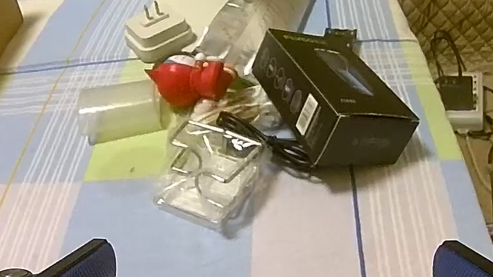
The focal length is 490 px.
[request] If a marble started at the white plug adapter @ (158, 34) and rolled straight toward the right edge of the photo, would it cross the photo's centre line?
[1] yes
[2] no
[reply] 1
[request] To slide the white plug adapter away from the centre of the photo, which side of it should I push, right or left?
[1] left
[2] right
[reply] 2
